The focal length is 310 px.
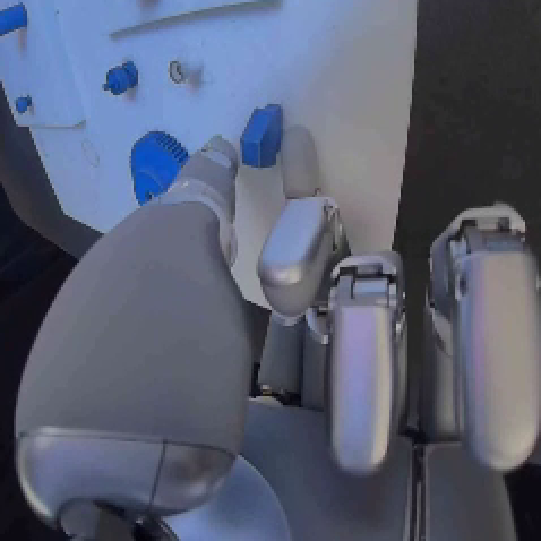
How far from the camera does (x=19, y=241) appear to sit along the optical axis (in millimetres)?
1054

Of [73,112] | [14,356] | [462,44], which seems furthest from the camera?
[14,356]

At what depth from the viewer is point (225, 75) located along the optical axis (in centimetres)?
13.5

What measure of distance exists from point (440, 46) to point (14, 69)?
33.5 centimetres

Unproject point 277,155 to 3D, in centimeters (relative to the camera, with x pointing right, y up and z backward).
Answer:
(0.3, 4.5, -14.4)

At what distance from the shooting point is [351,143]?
0.417 feet

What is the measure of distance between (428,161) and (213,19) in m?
0.109

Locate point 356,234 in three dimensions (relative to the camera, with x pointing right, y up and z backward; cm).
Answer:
(4.4, 1.4, -15.2)

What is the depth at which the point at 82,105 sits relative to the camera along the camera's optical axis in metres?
0.201

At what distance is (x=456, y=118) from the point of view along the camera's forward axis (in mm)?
102

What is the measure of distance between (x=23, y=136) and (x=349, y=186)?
0.396 m

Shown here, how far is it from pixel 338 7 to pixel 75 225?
371mm

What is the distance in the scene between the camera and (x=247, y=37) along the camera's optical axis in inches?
4.68

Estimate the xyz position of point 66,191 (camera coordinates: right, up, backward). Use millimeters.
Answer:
(-237, 69, -303)

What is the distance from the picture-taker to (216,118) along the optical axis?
0.153 metres

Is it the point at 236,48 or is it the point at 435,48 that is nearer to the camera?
the point at 435,48

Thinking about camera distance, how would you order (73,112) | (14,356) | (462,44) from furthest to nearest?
(14,356) > (73,112) > (462,44)

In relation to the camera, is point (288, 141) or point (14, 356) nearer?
point (288, 141)

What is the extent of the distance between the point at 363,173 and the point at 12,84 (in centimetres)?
33.1

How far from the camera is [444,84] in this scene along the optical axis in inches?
3.80

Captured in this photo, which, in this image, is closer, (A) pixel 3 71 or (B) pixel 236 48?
(B) pixel 236 48

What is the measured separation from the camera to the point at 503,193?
108 mm

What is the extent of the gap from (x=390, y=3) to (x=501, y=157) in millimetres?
66
